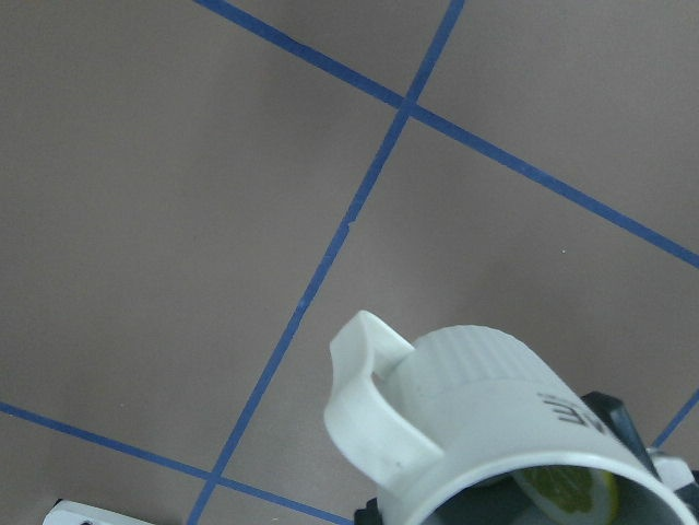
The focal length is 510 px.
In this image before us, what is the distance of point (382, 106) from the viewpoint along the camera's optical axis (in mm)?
388

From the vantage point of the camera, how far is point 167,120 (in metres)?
0.38

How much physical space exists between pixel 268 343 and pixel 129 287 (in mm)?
127

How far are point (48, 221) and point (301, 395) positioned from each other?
26.0 cm

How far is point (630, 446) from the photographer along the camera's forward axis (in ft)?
0.67

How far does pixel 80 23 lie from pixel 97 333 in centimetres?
24.6

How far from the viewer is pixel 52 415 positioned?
1.527 ft

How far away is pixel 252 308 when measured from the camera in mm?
440

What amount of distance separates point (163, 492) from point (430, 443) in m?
0.45

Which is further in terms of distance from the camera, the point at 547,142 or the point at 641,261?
the point at 641,261

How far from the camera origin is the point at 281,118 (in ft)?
1.27

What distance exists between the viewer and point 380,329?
0.617ft

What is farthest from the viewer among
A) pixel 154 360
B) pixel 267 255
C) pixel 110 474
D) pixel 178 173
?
pixel 110 474

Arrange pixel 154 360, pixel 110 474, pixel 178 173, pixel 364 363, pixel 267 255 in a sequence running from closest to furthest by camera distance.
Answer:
1. pixel 364 363
2. pixel 178 173
3. pixel 267 255
4. pixel 154 360
5. pixel 110 474

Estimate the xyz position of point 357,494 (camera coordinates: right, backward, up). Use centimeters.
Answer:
(0.8, -51.8, -23.5)

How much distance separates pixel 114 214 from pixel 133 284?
0.06 metres

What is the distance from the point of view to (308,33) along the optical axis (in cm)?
36.8

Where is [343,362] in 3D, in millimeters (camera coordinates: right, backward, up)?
(-2, -172, -33)

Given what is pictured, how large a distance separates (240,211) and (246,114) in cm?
7.6

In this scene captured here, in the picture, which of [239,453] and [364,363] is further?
[239,453]

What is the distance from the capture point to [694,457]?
0.53m

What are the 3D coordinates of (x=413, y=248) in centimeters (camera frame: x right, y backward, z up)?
(5.4, -43.0, 1.3)
